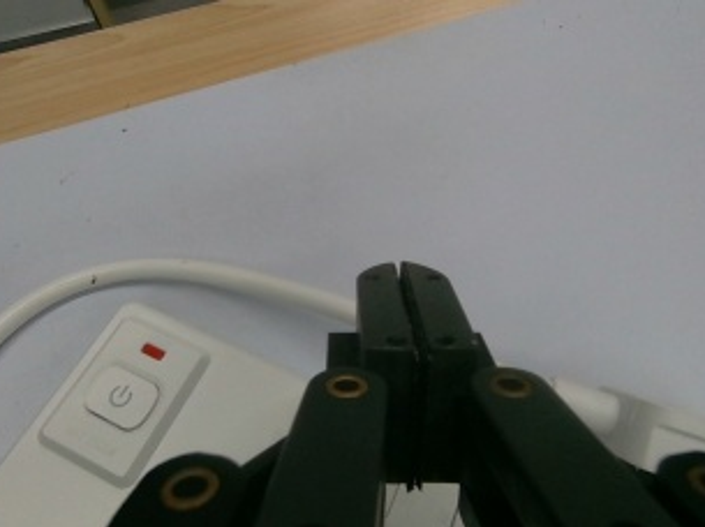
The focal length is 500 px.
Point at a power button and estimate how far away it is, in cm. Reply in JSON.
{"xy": [123, 396], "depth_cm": 13.0}
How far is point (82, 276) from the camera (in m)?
0.171
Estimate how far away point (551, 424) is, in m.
0.063
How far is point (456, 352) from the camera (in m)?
0.077
